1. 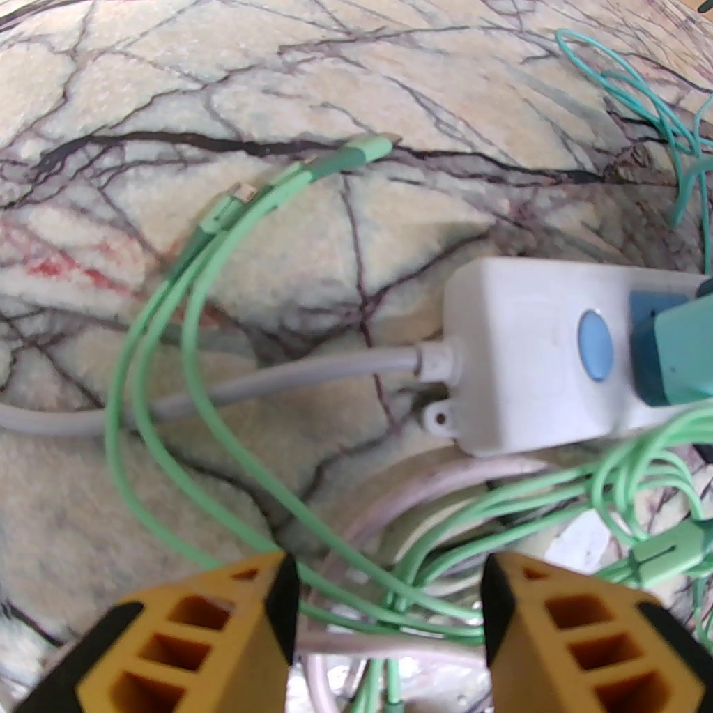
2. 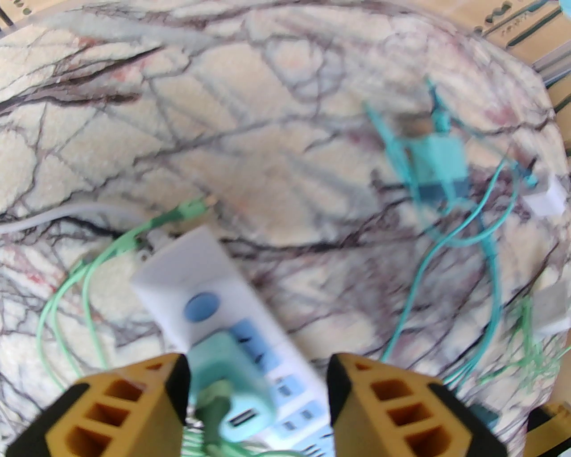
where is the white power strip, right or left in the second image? Left
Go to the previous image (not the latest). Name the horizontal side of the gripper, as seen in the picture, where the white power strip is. Right
